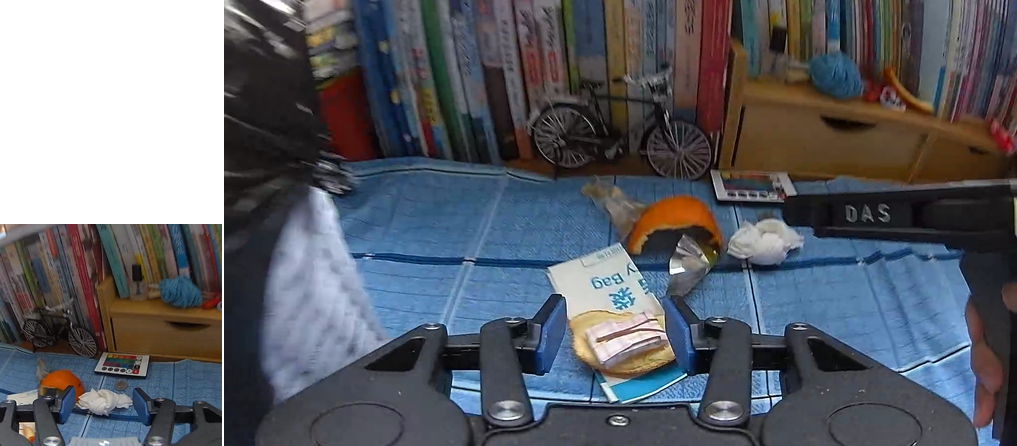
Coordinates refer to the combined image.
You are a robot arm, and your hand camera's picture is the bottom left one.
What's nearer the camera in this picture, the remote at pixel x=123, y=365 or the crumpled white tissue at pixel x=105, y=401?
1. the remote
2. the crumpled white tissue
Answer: 2. the crumpled white tissue
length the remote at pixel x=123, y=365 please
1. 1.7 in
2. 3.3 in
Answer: 2. 3.3 in
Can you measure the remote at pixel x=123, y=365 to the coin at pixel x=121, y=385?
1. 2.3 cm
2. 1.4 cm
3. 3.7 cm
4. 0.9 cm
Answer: 3. 3.7 cm
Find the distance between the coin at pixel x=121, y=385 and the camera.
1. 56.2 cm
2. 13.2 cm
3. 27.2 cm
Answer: 3. 27.2 cm
